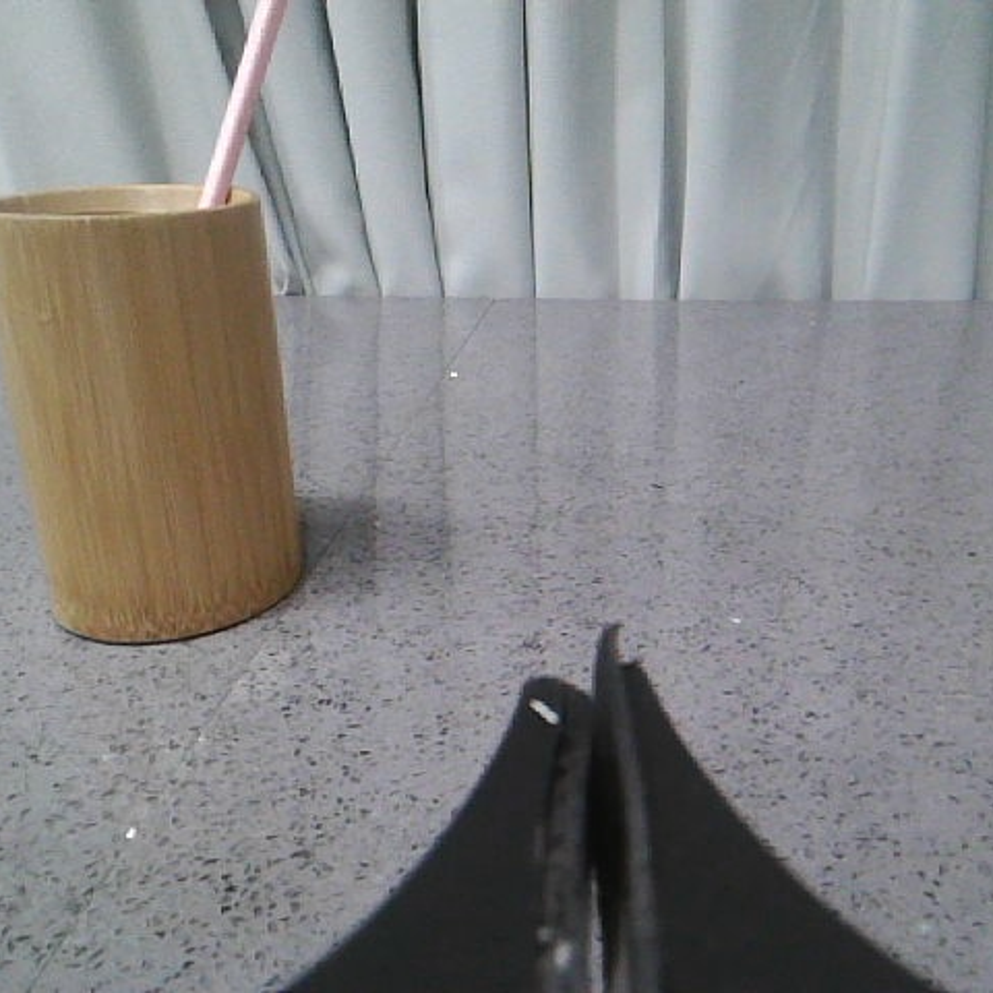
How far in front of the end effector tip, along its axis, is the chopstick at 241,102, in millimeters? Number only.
257
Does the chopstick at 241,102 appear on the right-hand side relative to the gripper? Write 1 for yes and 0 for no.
0
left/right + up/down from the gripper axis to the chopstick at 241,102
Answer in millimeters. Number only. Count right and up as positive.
(-112, 67)
